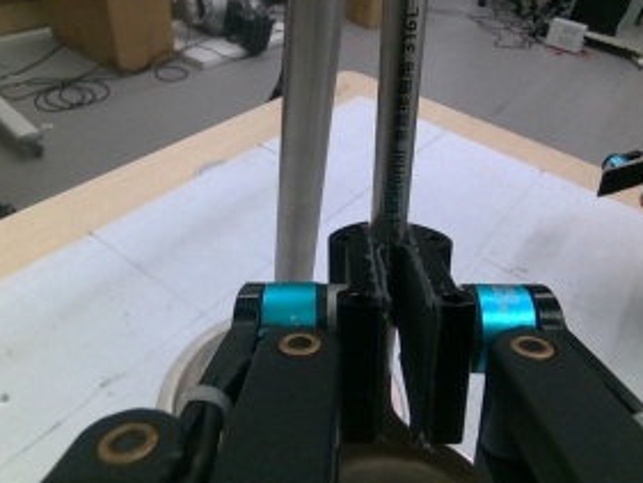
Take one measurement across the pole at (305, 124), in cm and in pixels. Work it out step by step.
Physical size ≈ 1.7 cm
Edges: (281, 122), (329, 126)
Size in pixels = sqrt((329 - 281)^2 + (126 - 122)^2) = 48 px
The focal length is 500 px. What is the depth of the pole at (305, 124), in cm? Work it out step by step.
Distance = focal length * physical size / size in pixels = 500 * 1.7 / 48 = 17.7 cm
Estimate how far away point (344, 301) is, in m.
0.08
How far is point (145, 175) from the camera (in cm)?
50.2
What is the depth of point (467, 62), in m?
2.58
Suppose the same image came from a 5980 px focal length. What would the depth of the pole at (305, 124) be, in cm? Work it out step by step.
Distance = focal length * physical size / size in pixels = 5980 * 1.7 / 48 = 211.8 cm
